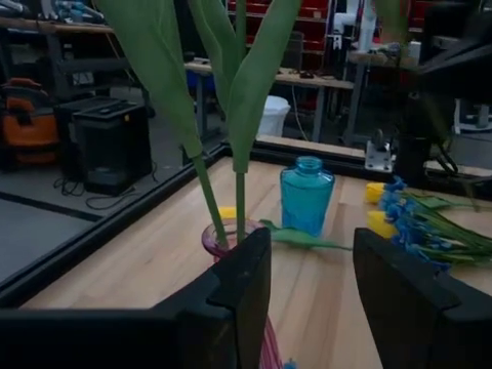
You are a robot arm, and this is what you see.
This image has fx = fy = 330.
In the plane perpendicular to the gripper's axis, the tool must move to align with the long green leaf at (260, 65) by 1 in to the left and 2 in up.
